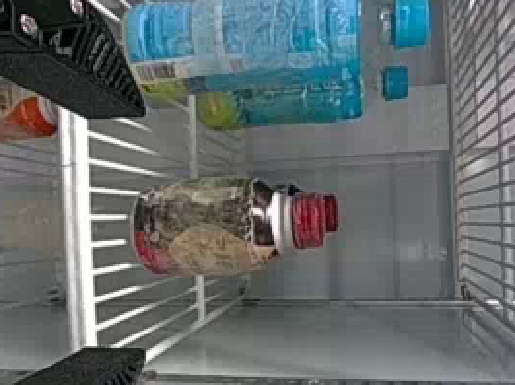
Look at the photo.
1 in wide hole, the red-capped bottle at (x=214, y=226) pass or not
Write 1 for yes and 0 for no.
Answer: 0
